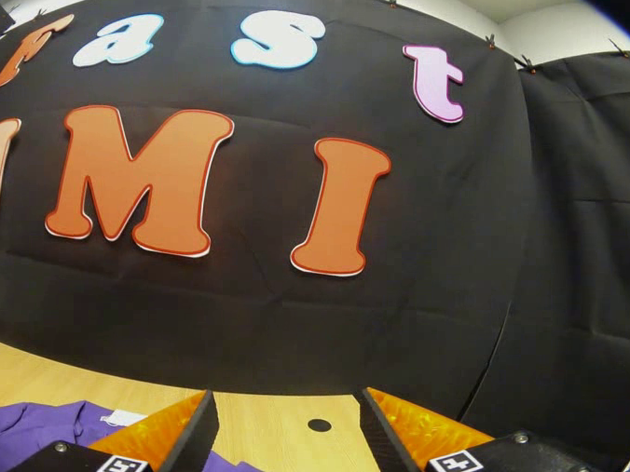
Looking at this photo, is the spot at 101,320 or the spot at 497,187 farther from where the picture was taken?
The spot at 497,187.
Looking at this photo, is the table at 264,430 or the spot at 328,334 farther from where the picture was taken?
The spot at 328,334.
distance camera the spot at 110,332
0.507 metres.
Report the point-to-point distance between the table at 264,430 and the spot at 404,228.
0.568 metres.
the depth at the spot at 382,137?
0.589 metres.
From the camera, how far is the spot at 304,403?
0.632 metres.
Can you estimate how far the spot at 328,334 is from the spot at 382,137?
0.494 metres.
